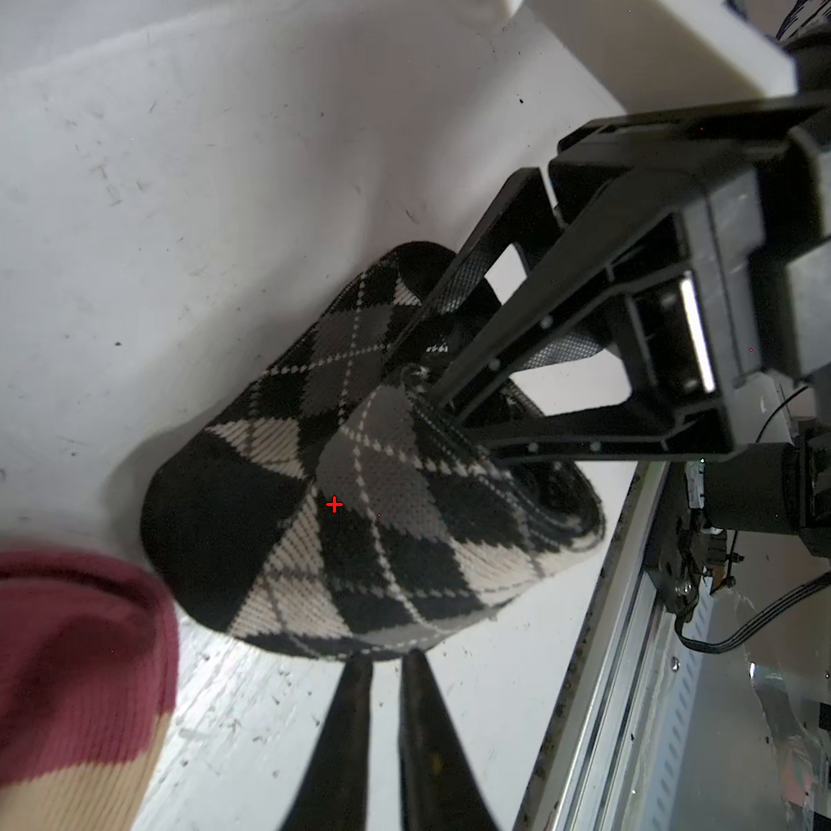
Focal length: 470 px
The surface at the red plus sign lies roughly 0.036 meters from the fingertips.
